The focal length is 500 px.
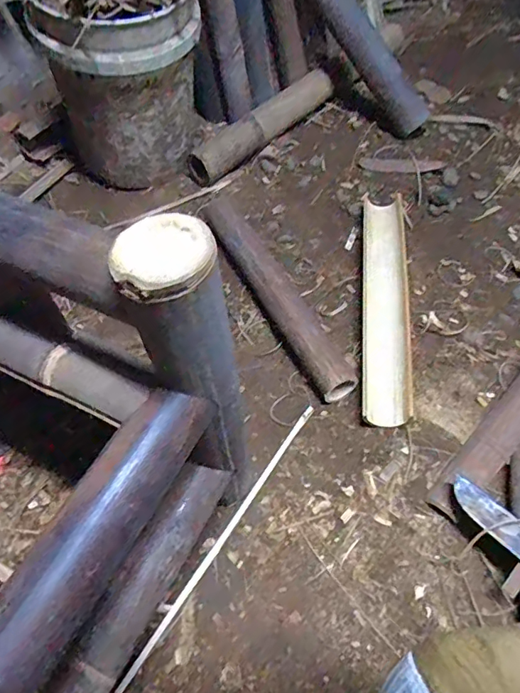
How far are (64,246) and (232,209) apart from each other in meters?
0.637

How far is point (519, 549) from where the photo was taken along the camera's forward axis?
597 millimetres

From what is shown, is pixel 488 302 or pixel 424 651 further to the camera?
pixel 488 302

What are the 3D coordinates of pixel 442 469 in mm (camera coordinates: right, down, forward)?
(260, 175, 713)

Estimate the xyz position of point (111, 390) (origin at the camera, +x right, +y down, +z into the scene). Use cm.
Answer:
(-13.0, 3.8, 43.8)

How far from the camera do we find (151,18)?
0.800 meters

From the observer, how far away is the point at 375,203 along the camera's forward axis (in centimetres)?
99.8

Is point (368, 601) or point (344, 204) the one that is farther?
point (344, 204)

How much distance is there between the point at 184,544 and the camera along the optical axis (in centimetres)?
54.8

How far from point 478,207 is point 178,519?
0.845 m

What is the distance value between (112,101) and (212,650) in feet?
2.965

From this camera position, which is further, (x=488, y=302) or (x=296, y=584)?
(x=488, y=302)

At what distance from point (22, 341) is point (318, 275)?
598 millimetres

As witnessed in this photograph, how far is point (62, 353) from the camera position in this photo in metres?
0.459

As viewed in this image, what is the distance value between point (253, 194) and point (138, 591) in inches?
31.31

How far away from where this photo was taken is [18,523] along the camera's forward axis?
0.721m

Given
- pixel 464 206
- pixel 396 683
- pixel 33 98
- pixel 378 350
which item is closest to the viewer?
pixel 396 683

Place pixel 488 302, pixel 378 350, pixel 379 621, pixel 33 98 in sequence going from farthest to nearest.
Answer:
pixel 33 98, pixel 488 302, pixel 378 350, pixel 379 621

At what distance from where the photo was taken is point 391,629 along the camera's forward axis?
603 millimetres

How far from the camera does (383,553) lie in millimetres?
661

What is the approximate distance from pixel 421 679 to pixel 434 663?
12mm

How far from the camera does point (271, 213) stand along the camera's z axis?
1043 millimetres

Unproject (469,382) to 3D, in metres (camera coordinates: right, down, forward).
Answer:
(0.334, 0.057, 0.799)
